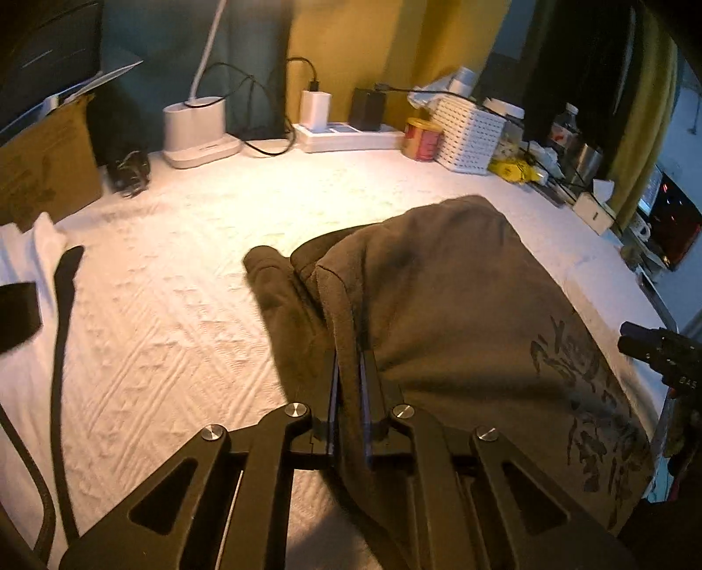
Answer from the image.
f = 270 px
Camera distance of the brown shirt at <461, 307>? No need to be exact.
The brown shirt at <461, 307> is at a depth of 17 cm.
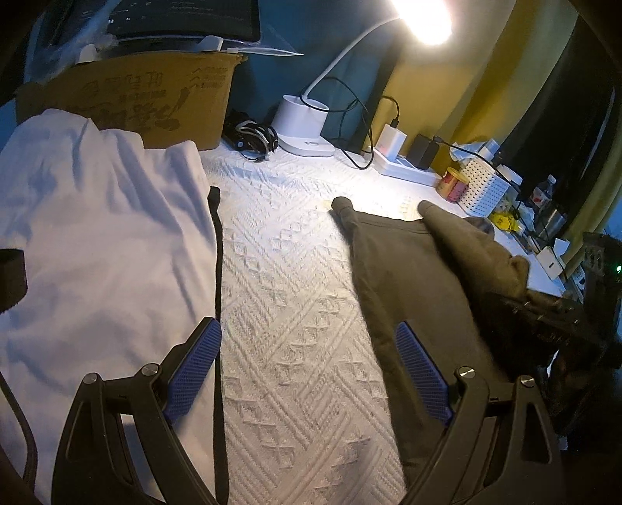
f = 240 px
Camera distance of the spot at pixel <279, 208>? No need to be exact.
The spot at pixel <279, 208> is at a depth of 23 cm.
